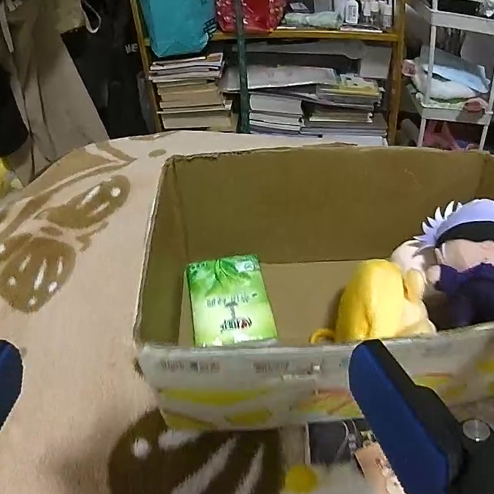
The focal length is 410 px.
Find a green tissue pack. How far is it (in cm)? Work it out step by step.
Position in the image: (232, 303)
Endpoints: (190, 308), (267, 296)
Apparent size = sqrt((267 - 190)^2 + (308 - 296)^2) = 78 px
True size: about 5.2 cm
Distance from the camera = focal length * true size / apparent size = 410 * 5.2 / 78 = 27.3 cm
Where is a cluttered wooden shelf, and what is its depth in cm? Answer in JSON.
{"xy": [259, 14], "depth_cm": 90.6}
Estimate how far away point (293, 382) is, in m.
0.179
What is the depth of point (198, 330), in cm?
25.6
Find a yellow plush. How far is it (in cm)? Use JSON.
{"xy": [375, 303], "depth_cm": 19.8}
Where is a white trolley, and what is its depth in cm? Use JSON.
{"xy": [472, 24], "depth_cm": 64.1}
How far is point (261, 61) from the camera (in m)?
1.035
